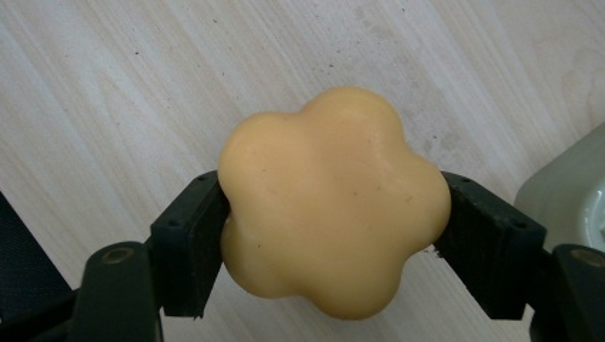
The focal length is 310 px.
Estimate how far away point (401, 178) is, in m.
0.074
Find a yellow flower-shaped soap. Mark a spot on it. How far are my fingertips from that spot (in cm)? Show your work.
Where the fingertips would meet: pixel (326, 188), depth ≈ 11.2 cm
Yellow flower-shaped soap: pixel (338, 197), depth ≈ 7.4 cm
Forward = object depth − fingertip depth = 7.4 − 11.2 = -3.8 cm
Right of the fingertips ≈ 0.0 cm
Down from the fingertips ≈ 0.0 cm
Distance = √(forward² + right² + down²) = √((-3.8)² + 0.0² + 0.0²) = 3.8 cm
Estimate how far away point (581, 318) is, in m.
0.050
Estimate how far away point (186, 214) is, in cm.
7.0
